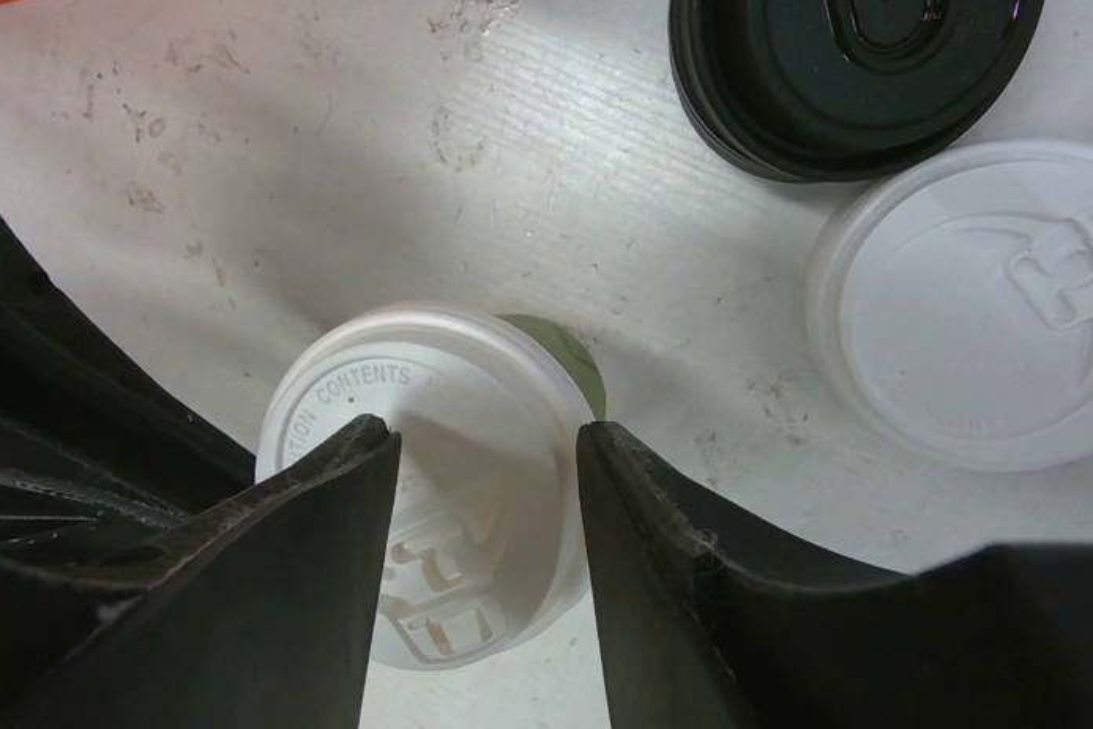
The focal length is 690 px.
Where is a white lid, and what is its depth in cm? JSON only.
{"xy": [988, 310], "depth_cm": 17.5}
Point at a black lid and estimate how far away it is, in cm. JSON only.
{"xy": [844, 67], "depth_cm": 16.3}
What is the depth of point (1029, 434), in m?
0.176
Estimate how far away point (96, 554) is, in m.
0.159
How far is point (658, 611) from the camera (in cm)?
8.0
